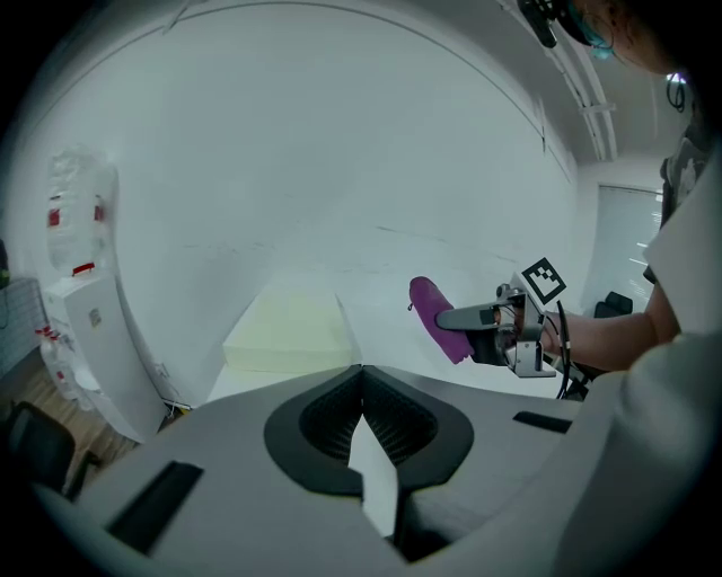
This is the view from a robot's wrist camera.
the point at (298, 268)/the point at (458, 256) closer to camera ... point at (298, 268)
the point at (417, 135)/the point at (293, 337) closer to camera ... point at (293, 337)
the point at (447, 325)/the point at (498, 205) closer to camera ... point at (447, 325)
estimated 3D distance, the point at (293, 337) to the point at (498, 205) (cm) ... 108.0
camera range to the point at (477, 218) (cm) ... 69.3
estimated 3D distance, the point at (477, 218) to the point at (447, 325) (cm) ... 75.1
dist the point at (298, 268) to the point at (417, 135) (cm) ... 68.4
